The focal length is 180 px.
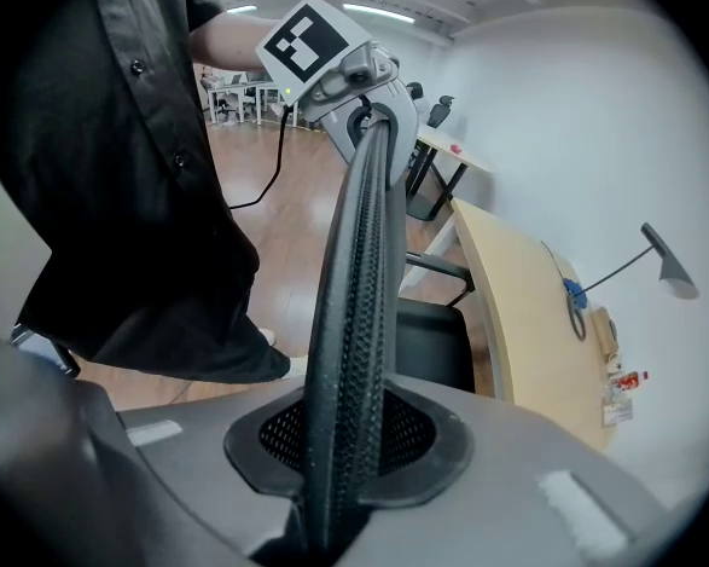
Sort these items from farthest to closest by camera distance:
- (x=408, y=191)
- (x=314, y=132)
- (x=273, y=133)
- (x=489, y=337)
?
(x=314, y=132)
(x=273, y=133)
(x=408, y=191)
(x=489, y=337)

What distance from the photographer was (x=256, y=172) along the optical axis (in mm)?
1647

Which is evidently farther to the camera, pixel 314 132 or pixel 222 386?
pixel 314 132

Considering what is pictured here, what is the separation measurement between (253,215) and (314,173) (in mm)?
923

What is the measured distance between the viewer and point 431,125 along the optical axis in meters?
2.035

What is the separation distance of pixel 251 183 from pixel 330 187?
0.802 meters

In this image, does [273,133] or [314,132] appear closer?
[273,133]

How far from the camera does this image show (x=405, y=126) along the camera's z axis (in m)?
0.140

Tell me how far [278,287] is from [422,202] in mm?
1802

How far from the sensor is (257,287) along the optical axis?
105.0 cm

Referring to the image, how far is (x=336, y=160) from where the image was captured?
2102 millimetres

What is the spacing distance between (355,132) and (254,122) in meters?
4.256

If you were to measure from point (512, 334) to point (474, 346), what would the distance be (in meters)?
1.046

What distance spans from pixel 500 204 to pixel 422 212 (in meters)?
0.798

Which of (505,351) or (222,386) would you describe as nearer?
(505,351)

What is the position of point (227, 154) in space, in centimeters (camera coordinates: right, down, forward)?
(-165.6, -169.5, 178.6)

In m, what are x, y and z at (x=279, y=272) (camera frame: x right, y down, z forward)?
(-0.487, -0.070, 1.132)

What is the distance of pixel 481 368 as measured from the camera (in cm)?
109.8

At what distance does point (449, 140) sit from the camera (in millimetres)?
1364

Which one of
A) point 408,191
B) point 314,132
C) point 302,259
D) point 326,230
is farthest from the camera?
point 314,132

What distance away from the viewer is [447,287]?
55.36 inches

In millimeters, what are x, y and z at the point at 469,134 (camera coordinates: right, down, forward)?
(1515, -1941, 1757)

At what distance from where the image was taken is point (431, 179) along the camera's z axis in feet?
8.162
